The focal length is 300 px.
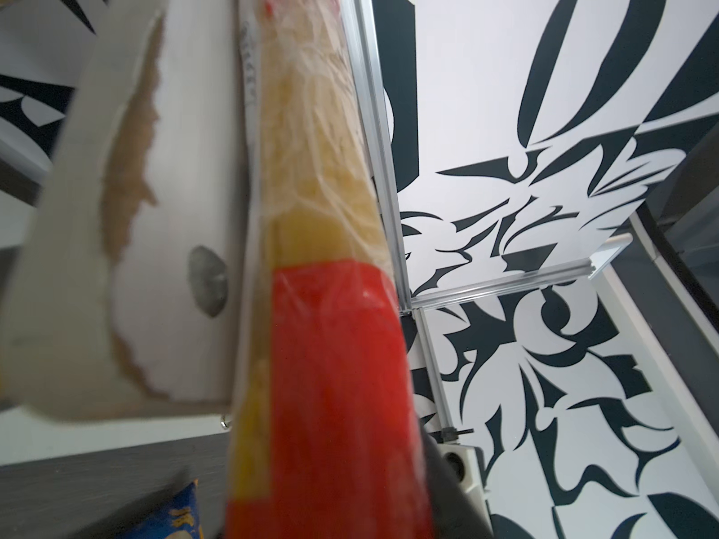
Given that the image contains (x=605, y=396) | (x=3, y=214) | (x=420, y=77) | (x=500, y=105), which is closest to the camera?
(x=3, y=214)

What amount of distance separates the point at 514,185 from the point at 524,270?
394mm

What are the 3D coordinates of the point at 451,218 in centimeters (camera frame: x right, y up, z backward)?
(18.2, 9.5, -60.1)

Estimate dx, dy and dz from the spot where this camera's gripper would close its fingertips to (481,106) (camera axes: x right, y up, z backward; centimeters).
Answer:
(16.4, 25.0, -30.0)

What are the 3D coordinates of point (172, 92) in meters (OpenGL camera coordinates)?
(-0.043, 0.038, -0.067)

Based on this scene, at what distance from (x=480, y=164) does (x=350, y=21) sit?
0.295 meters

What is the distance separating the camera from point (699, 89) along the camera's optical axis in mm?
423

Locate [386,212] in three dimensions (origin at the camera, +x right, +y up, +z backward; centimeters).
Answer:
(4.6, 9.2, -51.2)

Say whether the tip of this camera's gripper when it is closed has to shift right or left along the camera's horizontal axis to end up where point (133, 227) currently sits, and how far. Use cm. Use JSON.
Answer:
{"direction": "left", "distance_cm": 3.9}

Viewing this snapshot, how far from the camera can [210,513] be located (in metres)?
0.522

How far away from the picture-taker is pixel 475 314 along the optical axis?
2.901 feet

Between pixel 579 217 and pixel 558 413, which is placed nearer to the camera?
pixel 579 217

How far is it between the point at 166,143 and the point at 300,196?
3.0 centimetres

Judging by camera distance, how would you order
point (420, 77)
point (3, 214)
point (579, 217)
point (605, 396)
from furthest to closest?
point (605, 396)
point (579, 217)
point (420, 77)
point (3, 214)

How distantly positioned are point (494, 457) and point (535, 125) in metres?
0.682

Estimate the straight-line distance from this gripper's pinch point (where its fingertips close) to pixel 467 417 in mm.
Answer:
797

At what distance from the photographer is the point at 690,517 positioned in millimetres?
638

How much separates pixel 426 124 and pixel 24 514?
0.584 m

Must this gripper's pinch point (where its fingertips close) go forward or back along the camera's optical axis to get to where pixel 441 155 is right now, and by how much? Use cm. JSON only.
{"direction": "forward", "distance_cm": 36.3}

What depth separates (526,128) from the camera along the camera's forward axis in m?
0.438

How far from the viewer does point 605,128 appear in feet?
1.507

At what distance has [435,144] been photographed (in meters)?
0.440

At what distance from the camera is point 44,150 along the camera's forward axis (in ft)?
1.146

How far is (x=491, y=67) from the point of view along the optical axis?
0.354 meters

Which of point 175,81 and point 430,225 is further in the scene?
point 430,225

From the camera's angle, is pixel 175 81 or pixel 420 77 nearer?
pixel 175 81
